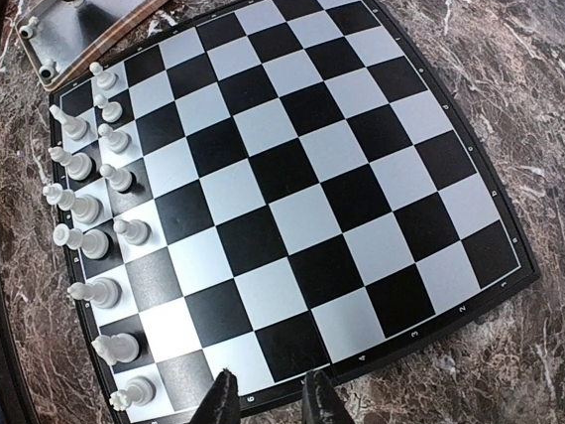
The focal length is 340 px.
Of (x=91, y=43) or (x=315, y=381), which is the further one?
(x=91, y=43)

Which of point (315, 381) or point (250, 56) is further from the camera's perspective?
point (250, 56)

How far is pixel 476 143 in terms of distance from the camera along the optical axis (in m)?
0.191

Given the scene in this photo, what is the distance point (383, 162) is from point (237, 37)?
0.456 ft

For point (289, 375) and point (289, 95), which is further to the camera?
point (289, 95)

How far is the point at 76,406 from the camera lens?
0.609 feet

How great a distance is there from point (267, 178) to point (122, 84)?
0.139m

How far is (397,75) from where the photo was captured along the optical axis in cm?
20.7

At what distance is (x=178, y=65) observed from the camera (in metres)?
0.225

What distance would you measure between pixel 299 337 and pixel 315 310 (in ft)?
0.055

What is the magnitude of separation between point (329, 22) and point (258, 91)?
0.264ft

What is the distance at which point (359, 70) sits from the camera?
0.210 meters

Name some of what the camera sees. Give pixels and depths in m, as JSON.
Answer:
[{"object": "board", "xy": [308, 173], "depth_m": 0.195}]

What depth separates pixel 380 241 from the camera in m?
0.182

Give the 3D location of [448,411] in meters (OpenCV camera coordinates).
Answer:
(0.104, 0.123, 0.169)

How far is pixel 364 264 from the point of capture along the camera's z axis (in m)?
0.180

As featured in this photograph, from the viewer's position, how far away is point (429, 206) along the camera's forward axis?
0.185 metres

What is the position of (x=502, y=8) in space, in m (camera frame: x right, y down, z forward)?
(0.212, -0.193, 0.238)
